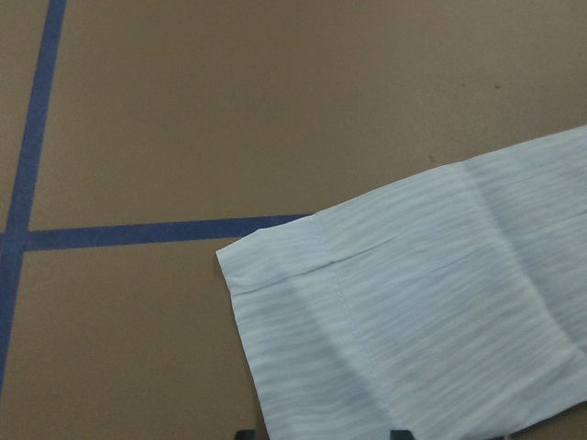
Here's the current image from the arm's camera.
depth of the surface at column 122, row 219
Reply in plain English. Seen from the camera, the surface at column 122, row 219 lies at a depth of 20.3 centimetres.
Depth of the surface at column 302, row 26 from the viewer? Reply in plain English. Relative to the camera, the surface at column 302, row 26 sits at a depth of 26.4 centimetres.
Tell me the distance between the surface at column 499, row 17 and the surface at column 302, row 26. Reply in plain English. A string stretched from the surface at column 499, row 17 to the surface at column 302, row 26 would measure 13.1 centimetres.
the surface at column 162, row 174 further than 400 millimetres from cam No
